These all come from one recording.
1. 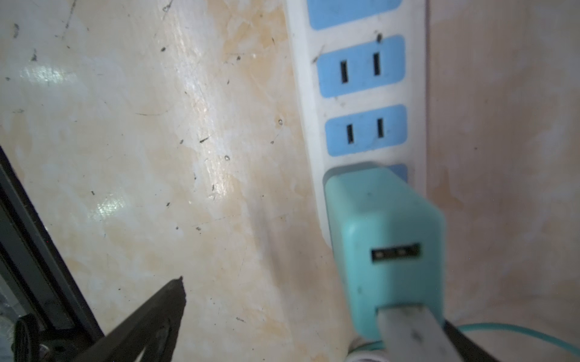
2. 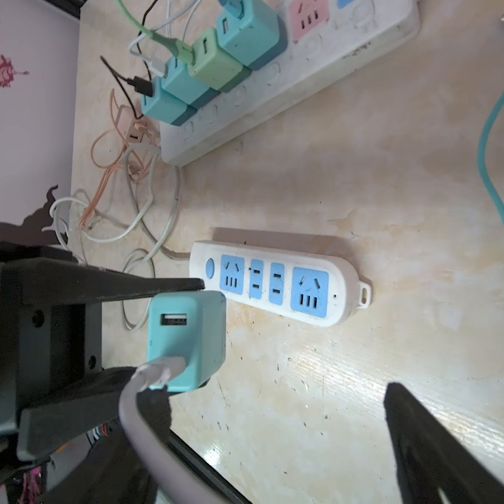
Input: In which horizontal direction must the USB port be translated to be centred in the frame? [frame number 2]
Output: Right
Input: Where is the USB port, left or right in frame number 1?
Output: Right
